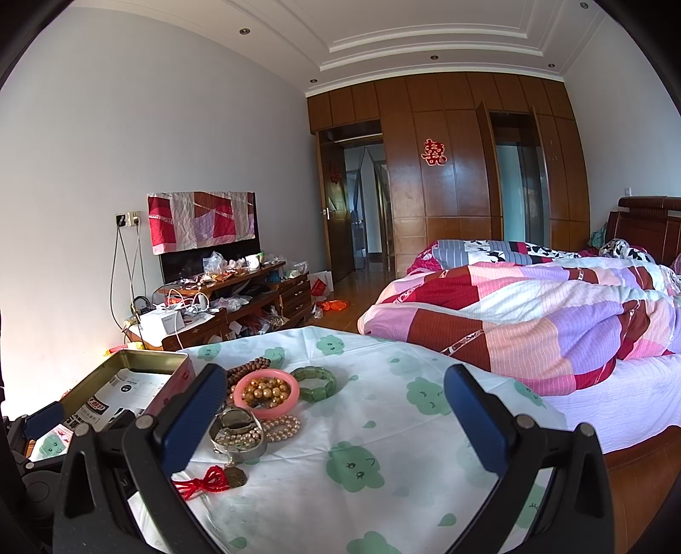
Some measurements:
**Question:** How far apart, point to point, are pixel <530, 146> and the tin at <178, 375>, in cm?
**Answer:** Roughly 384.6 cm in a straight line.

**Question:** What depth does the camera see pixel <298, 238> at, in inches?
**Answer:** Its depth is about 107.8 in.

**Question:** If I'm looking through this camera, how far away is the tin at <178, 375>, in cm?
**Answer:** The tin at <178, 375> sits about 27.1 cm away.

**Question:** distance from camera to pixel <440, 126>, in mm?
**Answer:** 2316 mm.

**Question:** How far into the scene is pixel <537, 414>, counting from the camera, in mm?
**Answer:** The depth is 177 mm.

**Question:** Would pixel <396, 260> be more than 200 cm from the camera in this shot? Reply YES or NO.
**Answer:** YES

